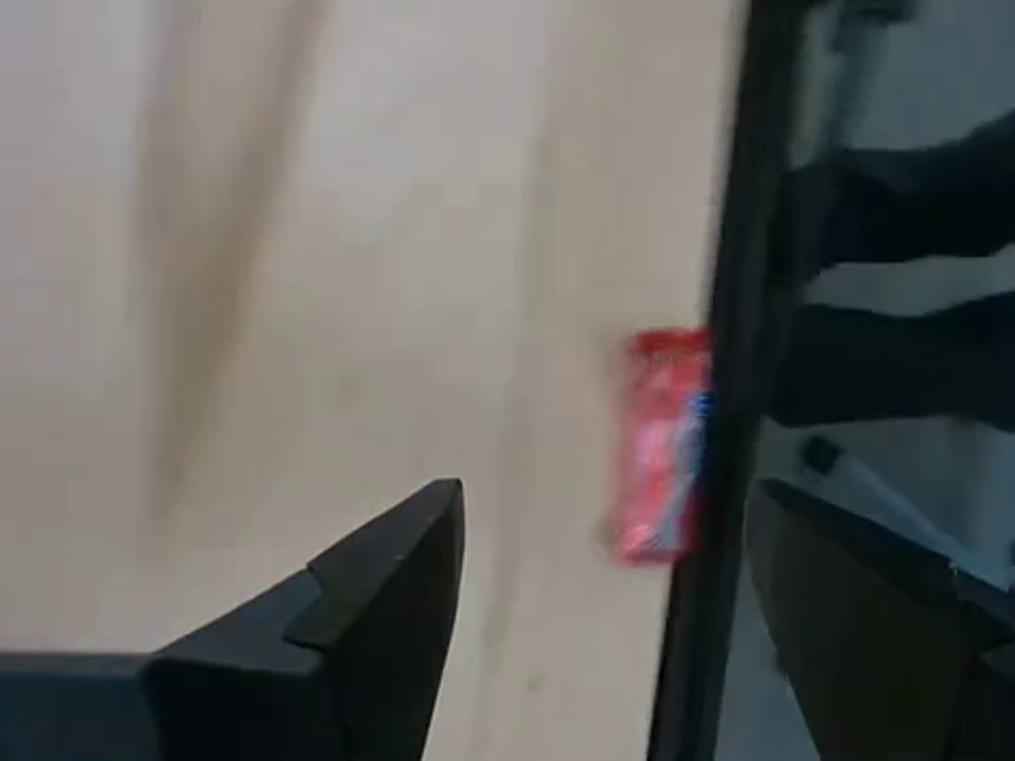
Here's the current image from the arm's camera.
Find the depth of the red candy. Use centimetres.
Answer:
Looks like 18.8 cm.
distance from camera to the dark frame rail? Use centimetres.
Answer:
Roughly 19.0 cm.
